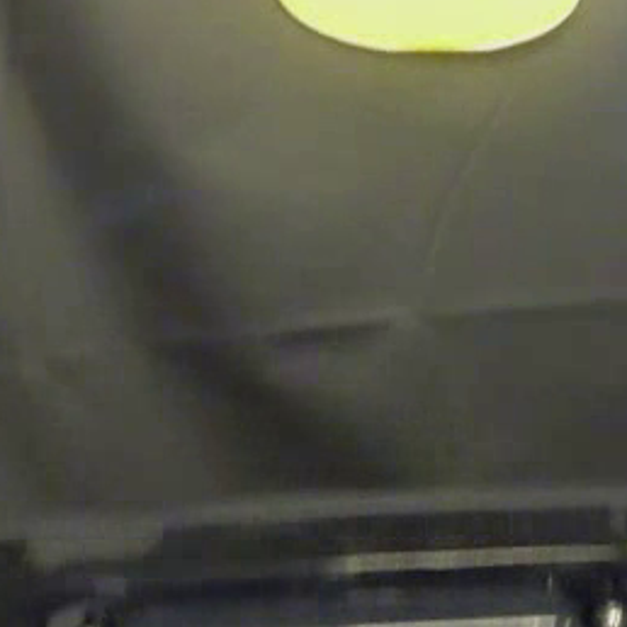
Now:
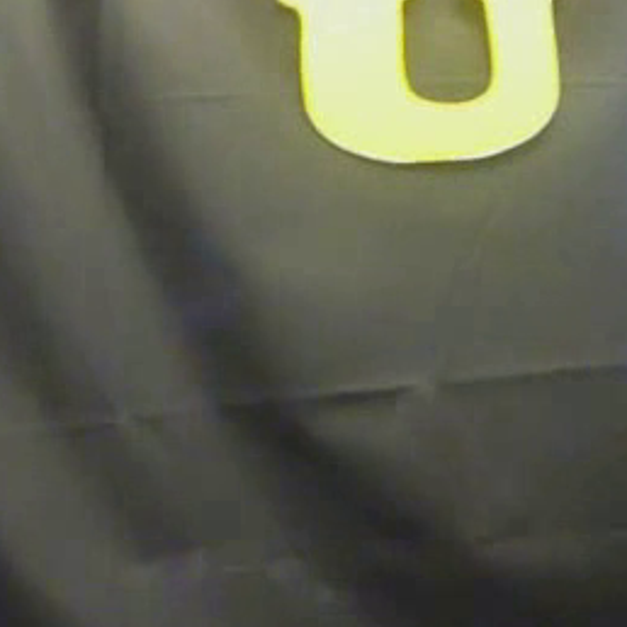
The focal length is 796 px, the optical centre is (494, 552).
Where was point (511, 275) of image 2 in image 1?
[517, 182]
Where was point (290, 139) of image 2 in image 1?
[249, 18]
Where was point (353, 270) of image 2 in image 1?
[336, 172]
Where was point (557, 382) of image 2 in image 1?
[562, 304]
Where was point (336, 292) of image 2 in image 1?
[315, 197]
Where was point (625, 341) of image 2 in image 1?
out of view
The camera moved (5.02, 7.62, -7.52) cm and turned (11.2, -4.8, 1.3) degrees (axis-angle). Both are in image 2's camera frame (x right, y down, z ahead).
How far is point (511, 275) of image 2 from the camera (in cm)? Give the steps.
Match in image 1: (517, 182)
Lens distortion: too large to triangulate
Depth ≈ 75.4 cm
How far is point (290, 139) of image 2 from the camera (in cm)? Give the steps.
Match in image 1: (249, 18)
Lens distortion: too large to triangulate
Depth ≈ 66.6 cm
